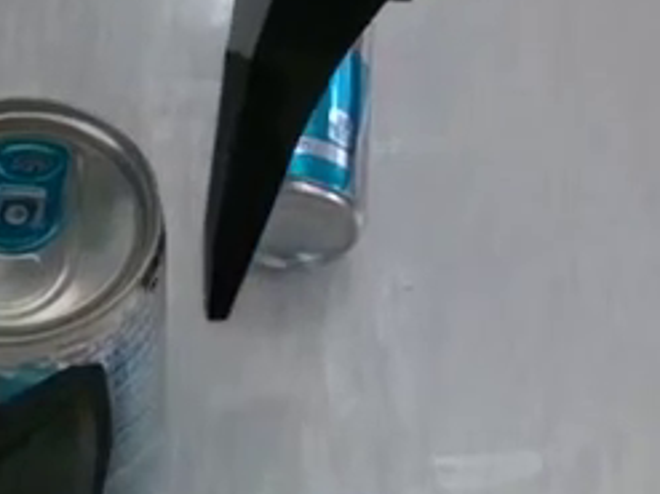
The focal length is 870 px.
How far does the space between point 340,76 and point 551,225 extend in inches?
4.17

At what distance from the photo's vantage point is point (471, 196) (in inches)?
13.36

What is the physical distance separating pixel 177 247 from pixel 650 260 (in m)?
0.18

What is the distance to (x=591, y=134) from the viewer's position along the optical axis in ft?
1.20

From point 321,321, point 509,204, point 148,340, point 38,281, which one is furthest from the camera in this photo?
point 509,204

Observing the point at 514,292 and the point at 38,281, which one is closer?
the point at 38,281

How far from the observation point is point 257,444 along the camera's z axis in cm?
27.5

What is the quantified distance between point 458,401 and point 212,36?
7.13 inches

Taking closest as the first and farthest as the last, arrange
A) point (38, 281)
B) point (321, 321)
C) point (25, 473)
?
1. point (25, 473)
2. point (38, 281)
3. point (321, 321)

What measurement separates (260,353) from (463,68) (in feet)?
0.53

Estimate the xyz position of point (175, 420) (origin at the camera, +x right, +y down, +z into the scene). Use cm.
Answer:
(-4.9, 5.5, 27.5)

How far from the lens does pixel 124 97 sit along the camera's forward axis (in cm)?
33.8

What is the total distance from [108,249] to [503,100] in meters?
0.25

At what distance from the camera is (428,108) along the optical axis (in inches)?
14.15

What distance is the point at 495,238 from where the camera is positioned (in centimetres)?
33.1

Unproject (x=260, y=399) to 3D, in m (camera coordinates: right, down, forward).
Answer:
(-0.023, 0.050, 0.283)

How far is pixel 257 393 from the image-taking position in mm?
284

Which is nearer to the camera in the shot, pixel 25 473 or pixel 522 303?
pixel 25 473

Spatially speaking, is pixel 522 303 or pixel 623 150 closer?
pixel 522 303

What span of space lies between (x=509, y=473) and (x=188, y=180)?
6.10 inches

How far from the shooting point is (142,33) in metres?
0.36

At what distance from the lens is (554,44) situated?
39.1cm

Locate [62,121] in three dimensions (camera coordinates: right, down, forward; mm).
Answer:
(-50, -23, 162)
